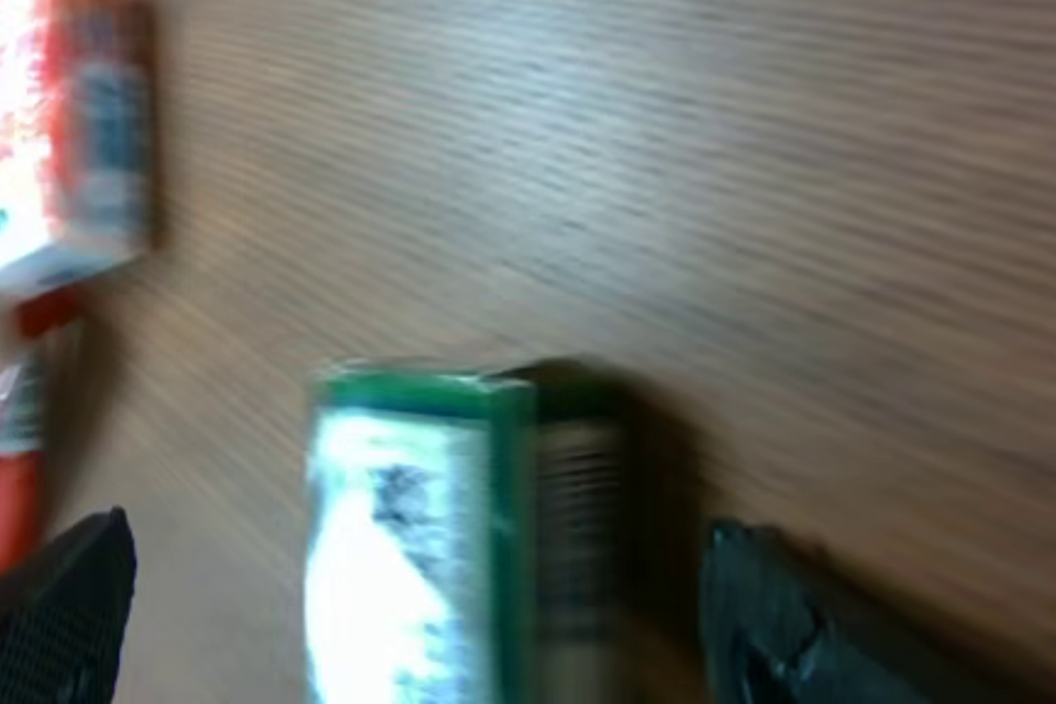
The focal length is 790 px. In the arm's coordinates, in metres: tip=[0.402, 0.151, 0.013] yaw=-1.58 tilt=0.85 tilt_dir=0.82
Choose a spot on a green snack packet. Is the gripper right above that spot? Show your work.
Green snack packet: at (420, 434)
Spot straight below the gripper: (421, 551)
Gap right in the image ~ 0.000 m
Gap up in the image ~ 0.014 m
Image right, in the arm's axes = (cos(yaw), sin(yaw)) = (cos(-1.58), sin(-1.58)) = (-0.009, -1.000)
Image up, in the arm's axes = (-sin(yaw), cos(yaw)) = (1.000, -0.009)
Move = gap right * image right + gap up * image up = 0.000 * (-0.009, -1.000) + 0.014 * (1.000, -0.009) = (0.014, 0.000) m
Goal = tip + move = (0.402, 0.151) + (0.014, 0.000) = (0.416, 0.151) m
Length of the move = sqrt(0.014**2 + 0.000**2) = 0.014 m
Lined up (within 0.02 m)? 0.014 < 0.02, so yes
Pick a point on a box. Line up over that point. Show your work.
Box: at (42, 123)
Spot straight below the gripper: (421, 551)
Gap right in the image ~ -0.117 m
Gap up in the image ~ 0.075 m
Image right, in the arm's axes = (cos(yaw), sin(yaw)) = (cos(-1.58), sin(-1.58)) = (-0.009, -1.000)
Image up, in the arm's axes = (-sin(yaw), cos(yaw)) = (1.000, -0.009)
Move = gap right * image right + gap up * image up = -0.117 * (-0.009, -1.000) + 0.075 * (1.000, -0.009) = (0.076, 0.116) m
Goal = tip + move = (0.402, 0.151) + (0.076, 0.116) = (0.478, 0.267) m
Length of the move = sqrt(0.076**2 + 0.116**2) = 0.139 m
Lined up already (within 0.02 m)? 0.139 >= 0.02, so no
